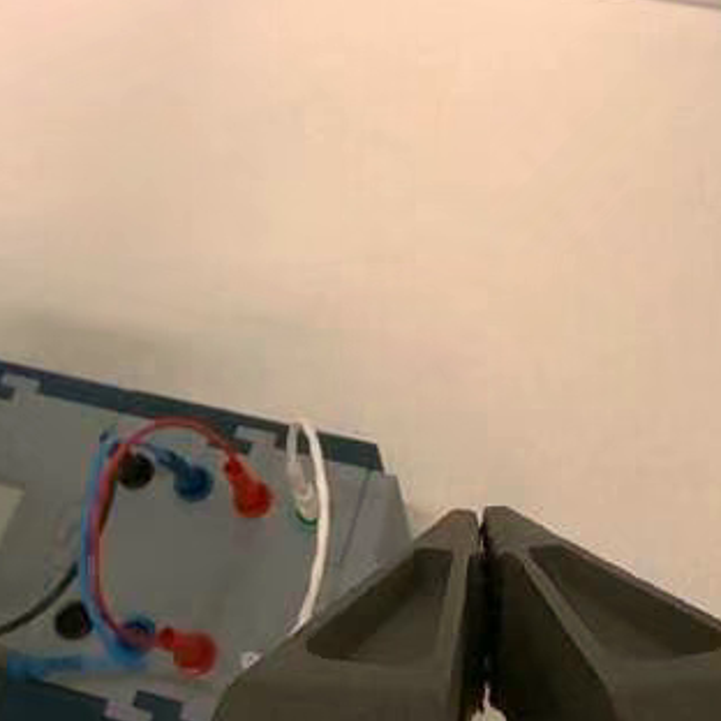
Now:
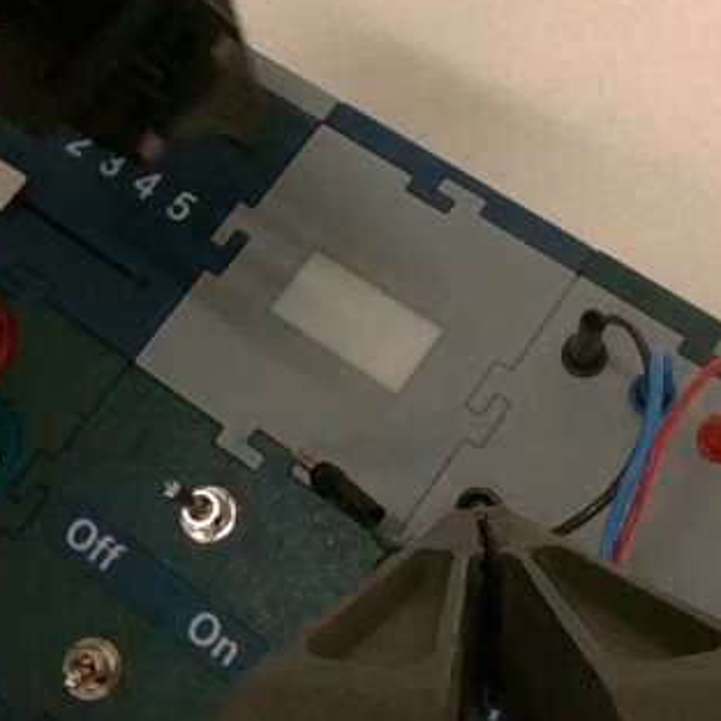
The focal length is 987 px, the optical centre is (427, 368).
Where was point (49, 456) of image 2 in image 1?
out of view
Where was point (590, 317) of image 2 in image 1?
[123, 440]
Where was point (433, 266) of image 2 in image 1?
[7, 444]
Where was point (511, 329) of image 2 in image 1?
[77, 471]
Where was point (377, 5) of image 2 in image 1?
out of view
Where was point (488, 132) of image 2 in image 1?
[88, 332]
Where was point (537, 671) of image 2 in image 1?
on the gripper
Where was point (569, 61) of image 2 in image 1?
[142, 258]
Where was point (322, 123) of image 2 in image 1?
out of view
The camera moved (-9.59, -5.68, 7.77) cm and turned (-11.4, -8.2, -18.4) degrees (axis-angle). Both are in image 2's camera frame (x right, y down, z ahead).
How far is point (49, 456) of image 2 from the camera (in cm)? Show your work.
Match in image 1: out of view, so can't triangulate
Depth ~ 29.5 cm
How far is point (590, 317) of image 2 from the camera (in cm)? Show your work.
Match in image 1: (123, 440)
Lens distortion: small
Without the rotation = (123, 440) rotated by (11.4, 8.2, 18.4) degrees = (291, 171)
Shift in x = 291 - 590 = -299 px
Pixels from centre = 291 - 427 = -136 px
Depth = (focal length * move right - pixels from centre * move ahead) / shift = (987 * (-9.59) - (-136) * 7.77) / (-299) = (-9465.33 - (-1056.72)) / (-299) = -8408.61 / (-299) = 28.1 cm
